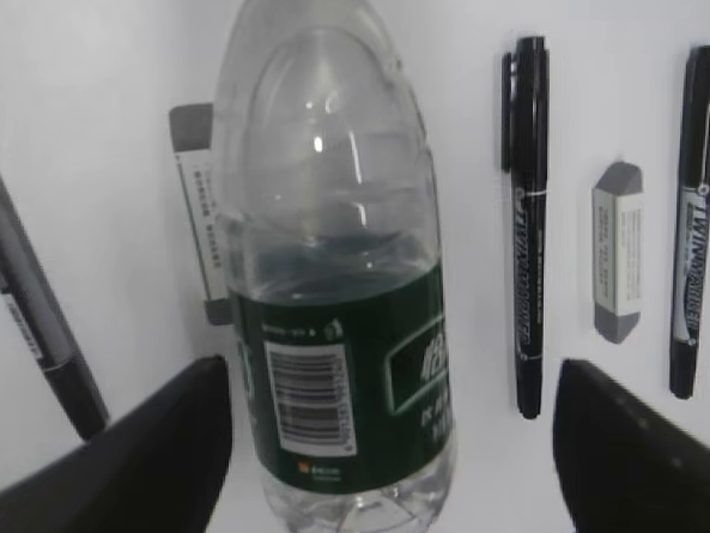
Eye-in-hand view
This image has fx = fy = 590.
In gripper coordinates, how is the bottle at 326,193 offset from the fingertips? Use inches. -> 0.6 inches to the left / 1.4 inches up / 1.6 inches forward
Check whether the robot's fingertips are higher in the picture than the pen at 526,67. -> No
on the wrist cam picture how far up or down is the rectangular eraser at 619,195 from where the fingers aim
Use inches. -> 0.7 inches up
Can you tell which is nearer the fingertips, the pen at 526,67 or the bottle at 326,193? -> The bottle
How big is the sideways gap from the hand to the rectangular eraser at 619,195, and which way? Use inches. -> 3.2 inches to the right
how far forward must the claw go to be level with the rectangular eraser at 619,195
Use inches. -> 3.9 inches
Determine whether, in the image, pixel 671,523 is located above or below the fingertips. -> Below
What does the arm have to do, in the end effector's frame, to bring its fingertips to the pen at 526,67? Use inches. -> 1.7 inches to the right / 2.4 inches up / 3.8 inches forward
